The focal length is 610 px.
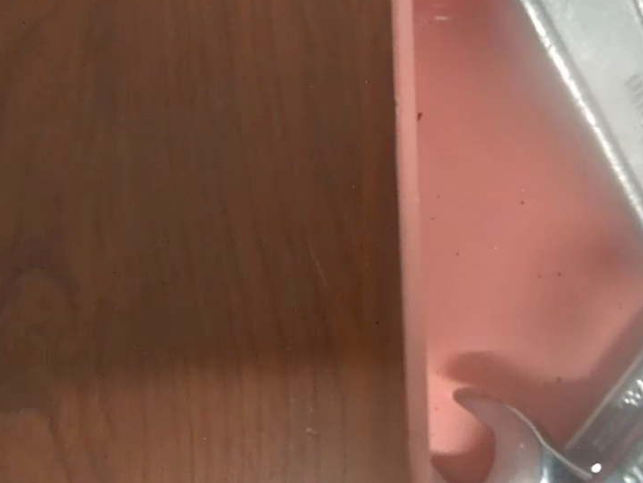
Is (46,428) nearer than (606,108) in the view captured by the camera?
No

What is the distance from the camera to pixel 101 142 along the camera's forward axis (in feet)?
0.62

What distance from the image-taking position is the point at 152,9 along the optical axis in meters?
0.19

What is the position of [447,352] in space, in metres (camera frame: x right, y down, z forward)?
(0.038, 0.030, 0.179)

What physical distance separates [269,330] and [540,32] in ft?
0.37

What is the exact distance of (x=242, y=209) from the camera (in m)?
0.19

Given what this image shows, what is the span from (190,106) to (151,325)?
0.06 meters

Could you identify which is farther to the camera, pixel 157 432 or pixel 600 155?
pixel 157 432

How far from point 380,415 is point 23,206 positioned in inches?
4.39

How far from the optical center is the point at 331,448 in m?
0.18

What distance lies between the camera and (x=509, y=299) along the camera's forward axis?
17.8 centimetres

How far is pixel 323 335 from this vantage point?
0.18 m

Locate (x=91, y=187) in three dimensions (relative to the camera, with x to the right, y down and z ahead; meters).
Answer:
(-0.060, -0.016, 0.190)

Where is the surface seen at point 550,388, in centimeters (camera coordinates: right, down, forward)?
(6.9, 4.2, 17.7)

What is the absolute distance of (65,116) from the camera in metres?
0.19

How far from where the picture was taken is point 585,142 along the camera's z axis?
0.375 ft

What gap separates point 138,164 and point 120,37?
0.04 meters

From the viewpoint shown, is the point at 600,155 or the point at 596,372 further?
the point at 596,372

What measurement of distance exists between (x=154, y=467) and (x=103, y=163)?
79 millimetres

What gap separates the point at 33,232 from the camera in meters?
0.19

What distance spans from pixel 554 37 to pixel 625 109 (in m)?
0.02
